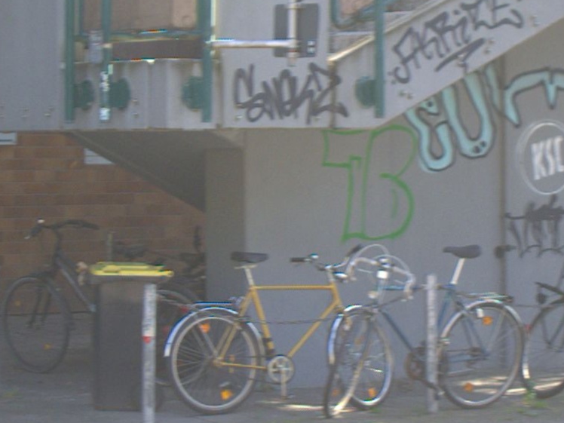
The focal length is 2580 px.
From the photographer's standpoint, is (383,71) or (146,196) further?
(146,196)

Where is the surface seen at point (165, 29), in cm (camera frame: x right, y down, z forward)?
(-71, -110, 1576)

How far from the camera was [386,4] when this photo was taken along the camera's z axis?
16304 millimetres

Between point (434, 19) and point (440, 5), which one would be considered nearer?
point (434, 19)

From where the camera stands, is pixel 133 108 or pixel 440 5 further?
pixel 440 5

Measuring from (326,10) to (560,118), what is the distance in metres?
3.69

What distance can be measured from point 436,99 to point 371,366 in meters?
1.72

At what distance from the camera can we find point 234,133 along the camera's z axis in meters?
15.6

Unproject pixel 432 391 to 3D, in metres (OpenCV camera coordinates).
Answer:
(0.97, 1.15, 16.75)

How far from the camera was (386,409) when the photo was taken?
16.7 metres

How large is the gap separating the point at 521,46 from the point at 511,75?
1.88 metres

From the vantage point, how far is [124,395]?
16327mm

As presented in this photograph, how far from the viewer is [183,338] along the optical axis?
16.0 metres

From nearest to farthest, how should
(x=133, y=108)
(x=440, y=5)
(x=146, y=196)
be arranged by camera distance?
(x=133, y=108), (x=440, y=5), (x=146, y=196)

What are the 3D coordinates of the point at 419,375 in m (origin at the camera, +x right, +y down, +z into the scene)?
(0.89, 1.05, 16.77)

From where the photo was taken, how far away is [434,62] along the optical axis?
53.8ft

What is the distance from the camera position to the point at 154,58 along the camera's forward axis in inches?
752

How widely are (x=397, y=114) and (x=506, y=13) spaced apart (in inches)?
43.7

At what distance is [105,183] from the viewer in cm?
2205

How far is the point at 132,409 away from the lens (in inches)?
643

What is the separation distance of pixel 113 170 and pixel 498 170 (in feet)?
14.8

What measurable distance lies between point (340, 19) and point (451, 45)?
4.39ft

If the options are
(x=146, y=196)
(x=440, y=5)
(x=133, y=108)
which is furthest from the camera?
(x=146, y=196)
